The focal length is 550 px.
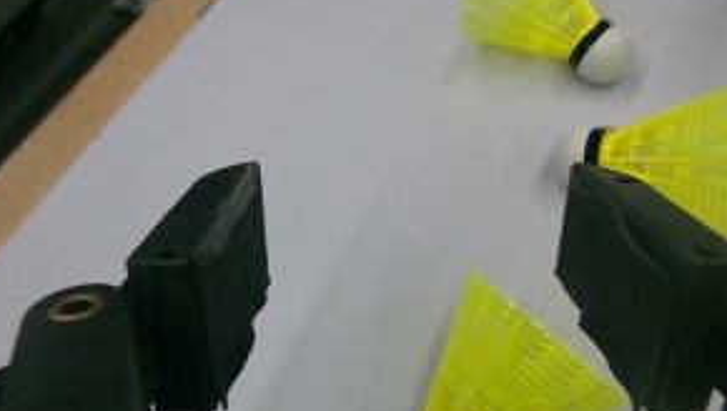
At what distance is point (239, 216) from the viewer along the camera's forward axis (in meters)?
0.093

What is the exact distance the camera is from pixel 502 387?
0.574ft

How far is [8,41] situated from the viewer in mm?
1861

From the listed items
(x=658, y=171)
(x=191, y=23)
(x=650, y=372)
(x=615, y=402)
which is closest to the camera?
(x=650, y=372)

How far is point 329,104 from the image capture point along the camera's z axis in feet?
1.053

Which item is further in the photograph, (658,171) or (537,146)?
(537,146)

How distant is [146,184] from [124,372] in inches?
11.38

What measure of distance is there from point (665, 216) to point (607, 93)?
0.203m

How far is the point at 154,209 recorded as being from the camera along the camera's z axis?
0.317 metres

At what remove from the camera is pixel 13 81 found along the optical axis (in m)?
1.776

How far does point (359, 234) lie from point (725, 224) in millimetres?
152

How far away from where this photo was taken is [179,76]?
38.1cm

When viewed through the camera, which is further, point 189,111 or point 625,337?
point 189,111

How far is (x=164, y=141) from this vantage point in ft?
1.142

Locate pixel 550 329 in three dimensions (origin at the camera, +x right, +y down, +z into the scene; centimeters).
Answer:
(7.4, 4.9, 21.1)

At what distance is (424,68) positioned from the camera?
31.4 centimetres

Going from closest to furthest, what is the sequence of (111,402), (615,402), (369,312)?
1. (111,402)
2. (615,402)
3. (369,312)

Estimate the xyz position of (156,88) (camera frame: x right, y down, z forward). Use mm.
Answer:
(-142, -80, 381)

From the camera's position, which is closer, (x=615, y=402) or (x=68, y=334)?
(x=68, y=334)

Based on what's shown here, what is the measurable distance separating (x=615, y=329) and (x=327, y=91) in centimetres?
26.3

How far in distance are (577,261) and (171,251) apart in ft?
0.236

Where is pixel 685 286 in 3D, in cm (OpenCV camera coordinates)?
(4.4, 1.1, 7.3)
